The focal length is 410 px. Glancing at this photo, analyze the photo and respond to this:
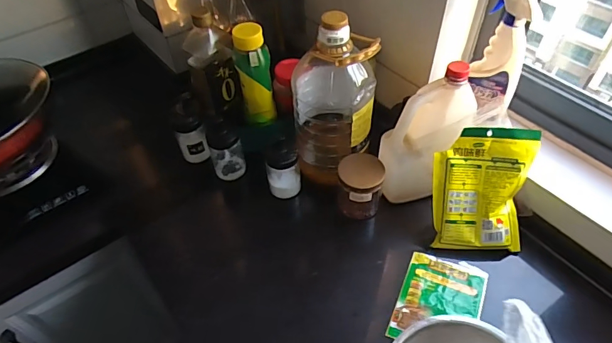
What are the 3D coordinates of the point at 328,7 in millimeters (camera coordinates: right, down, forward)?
(52, -374, 928)

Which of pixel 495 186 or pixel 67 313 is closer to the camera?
pixel 495 186

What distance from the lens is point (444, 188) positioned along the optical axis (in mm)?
692

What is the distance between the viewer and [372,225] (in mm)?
820

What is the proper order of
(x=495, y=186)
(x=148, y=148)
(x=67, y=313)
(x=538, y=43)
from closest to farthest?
(x=495, y=186) < (x=538, y=43) < (x=67, y=313) < (x=148, y=148)

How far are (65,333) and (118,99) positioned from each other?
64.8 cm

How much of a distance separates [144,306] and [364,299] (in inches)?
25.84

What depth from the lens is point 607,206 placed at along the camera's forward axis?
2.424 feet

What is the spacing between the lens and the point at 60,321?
88.9 centimetres

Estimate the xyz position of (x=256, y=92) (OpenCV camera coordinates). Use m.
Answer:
(-0.093, -0.146, 0.758)

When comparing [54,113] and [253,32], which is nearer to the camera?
[253,32]

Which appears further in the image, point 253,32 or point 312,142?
point 312,142

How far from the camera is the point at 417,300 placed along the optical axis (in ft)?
2.156

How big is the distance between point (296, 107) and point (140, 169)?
88.2 cm

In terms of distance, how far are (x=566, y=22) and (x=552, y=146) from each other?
0.225 m

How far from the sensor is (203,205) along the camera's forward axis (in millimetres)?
1866

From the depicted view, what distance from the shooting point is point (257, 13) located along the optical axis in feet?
3.271

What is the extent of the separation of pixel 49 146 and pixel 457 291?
2.843ft

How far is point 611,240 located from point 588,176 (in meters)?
0.150

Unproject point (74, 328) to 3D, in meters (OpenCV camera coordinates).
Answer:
(-0.531, 0.361, 0.937)

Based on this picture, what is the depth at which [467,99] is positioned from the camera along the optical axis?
65.3cm

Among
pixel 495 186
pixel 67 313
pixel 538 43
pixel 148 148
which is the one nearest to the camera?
pixel 495 186

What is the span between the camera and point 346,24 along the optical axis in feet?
2.013
